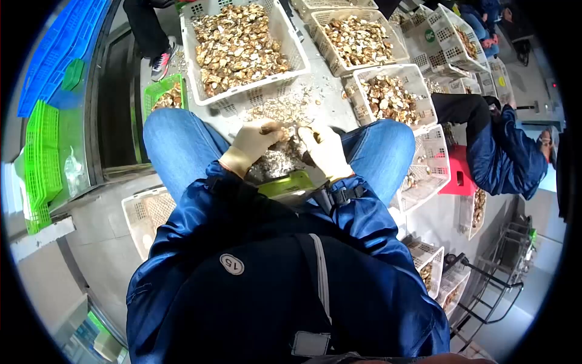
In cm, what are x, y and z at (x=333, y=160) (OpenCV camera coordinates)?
(9.8, -3.1, 37.6)

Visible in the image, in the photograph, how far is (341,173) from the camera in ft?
1.217

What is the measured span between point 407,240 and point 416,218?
151 mm

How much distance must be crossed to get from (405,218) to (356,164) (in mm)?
802

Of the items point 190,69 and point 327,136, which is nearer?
point 327,136

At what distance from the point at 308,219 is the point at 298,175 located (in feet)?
1.295

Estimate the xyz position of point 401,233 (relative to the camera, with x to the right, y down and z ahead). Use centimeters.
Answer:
(70.2, 35.0, 93.9)

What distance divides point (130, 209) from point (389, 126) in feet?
3.482

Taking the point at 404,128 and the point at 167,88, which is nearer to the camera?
the point at 404,128

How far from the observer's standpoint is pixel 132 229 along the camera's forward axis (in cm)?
62.7

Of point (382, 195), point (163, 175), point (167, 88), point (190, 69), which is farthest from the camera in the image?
point (167, 88)

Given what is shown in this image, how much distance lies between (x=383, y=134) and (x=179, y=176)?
0.455 metres

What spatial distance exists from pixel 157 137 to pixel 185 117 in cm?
8.1

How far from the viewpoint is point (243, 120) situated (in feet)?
2.545

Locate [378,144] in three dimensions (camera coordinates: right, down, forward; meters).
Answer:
(0.212, -0.071, 0.386)

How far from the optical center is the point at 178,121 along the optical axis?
33.8 cm

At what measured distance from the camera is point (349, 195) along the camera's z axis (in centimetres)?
35.7

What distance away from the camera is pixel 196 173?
0.357 m

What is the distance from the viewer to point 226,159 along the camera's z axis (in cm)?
33.0

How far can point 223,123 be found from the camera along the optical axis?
2.449ft

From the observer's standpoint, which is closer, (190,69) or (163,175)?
(163,175)

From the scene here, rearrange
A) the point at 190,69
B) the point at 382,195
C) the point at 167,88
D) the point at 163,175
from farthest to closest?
1. the point at 167,88
2. the point at 190,69
3. the point at 382,195
4. the point at 163,175

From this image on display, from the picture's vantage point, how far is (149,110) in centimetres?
64.0
